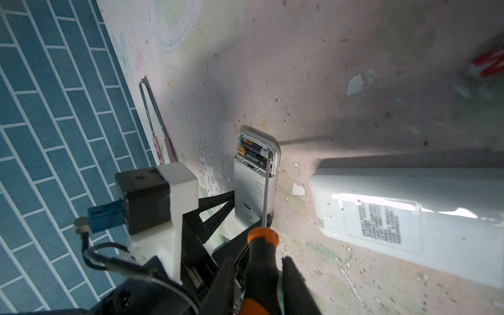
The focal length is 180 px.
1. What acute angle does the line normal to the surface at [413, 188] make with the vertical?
20°
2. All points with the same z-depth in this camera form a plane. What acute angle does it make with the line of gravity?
39°
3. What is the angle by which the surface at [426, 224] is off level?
1°
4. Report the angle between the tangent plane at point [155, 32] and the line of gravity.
90°
